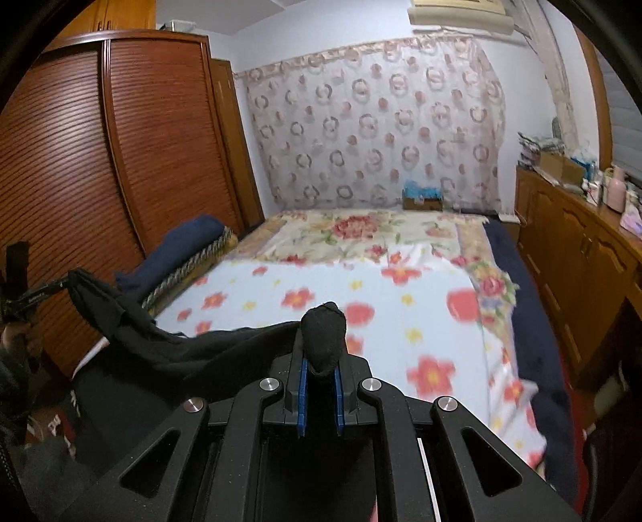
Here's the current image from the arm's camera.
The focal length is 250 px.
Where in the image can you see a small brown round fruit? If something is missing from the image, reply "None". None
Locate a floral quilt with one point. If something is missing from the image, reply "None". (353, 233)
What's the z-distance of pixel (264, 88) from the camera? around 180.6 centimetres
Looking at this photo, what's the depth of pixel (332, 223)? around 122.7 centimetres
